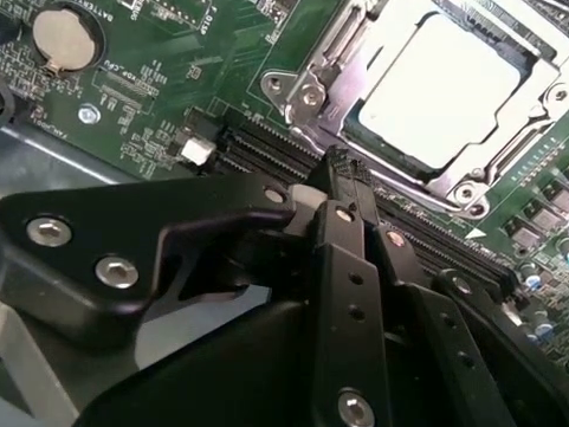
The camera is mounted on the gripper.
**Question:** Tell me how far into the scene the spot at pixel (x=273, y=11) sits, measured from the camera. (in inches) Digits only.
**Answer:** 5.9

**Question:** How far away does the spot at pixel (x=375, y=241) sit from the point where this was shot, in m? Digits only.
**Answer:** 0.121

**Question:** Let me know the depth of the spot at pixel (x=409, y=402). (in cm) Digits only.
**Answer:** 7.7

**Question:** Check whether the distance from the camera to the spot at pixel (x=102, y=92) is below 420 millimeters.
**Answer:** yes

